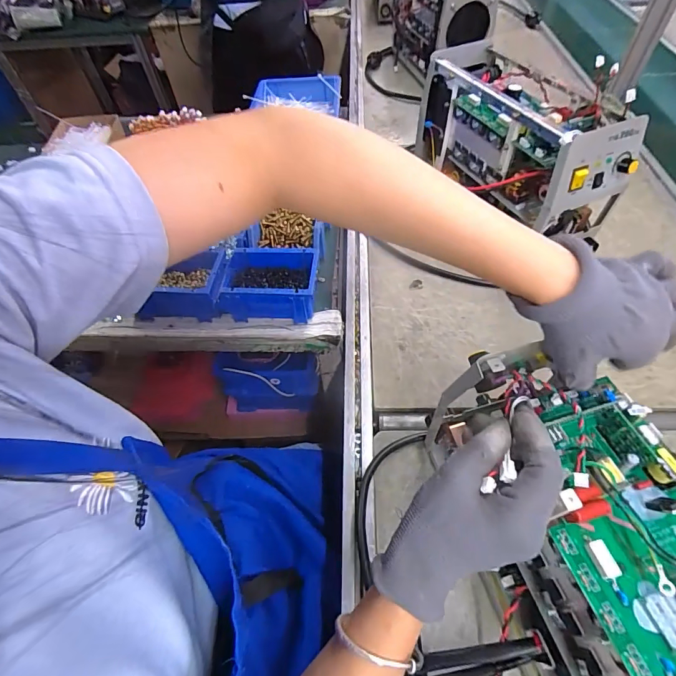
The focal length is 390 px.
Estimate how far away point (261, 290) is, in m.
0.579
